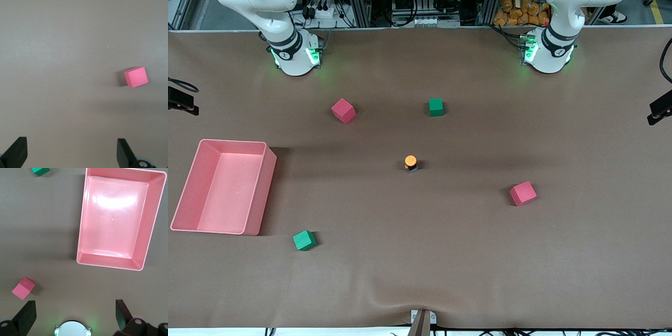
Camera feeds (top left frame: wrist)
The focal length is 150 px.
The red cube at (136, 77) lies ahead of the gripper tips, along the gripper axis, by 38.5 cm.
The sideways and vertical offset from the gripper's axis to the red cube at (136, 77) is 20.2 cm to the right and 7.0 cm up.
